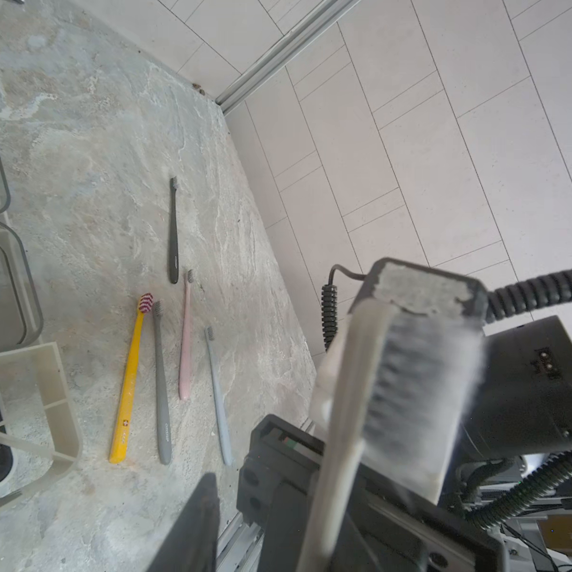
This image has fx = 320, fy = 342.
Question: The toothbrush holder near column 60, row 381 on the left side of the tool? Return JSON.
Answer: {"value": true}

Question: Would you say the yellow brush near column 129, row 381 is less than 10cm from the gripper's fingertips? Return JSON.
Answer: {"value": false}

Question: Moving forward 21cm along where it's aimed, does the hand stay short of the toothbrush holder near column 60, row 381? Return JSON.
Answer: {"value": false}

